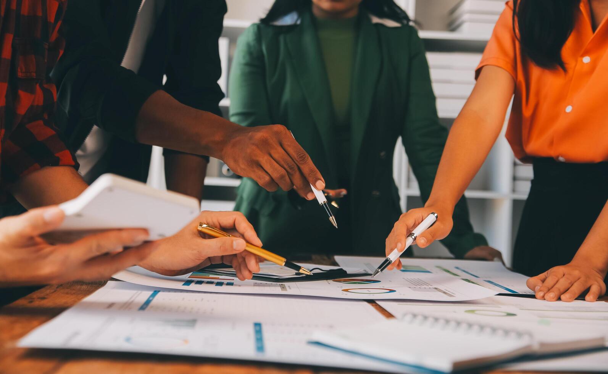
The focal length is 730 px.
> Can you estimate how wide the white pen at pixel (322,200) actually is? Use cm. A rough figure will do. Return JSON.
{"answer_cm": 1}
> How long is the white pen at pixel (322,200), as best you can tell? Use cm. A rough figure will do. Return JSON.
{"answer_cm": 13}
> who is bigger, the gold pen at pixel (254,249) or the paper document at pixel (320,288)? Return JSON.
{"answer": "paper document"}
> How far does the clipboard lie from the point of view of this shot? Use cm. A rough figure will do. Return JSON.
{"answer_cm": 82}
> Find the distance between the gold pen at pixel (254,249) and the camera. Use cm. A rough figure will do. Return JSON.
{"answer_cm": 77}
